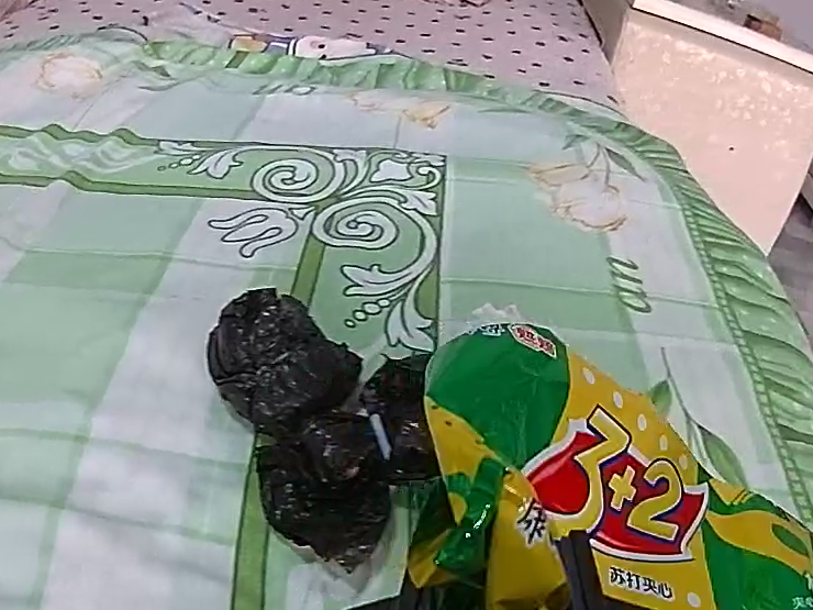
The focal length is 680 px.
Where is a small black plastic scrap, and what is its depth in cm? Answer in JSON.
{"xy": [276, 368], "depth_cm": 33.2}
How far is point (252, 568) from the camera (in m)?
0.295
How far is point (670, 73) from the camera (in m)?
1.112
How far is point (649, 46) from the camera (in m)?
1.084
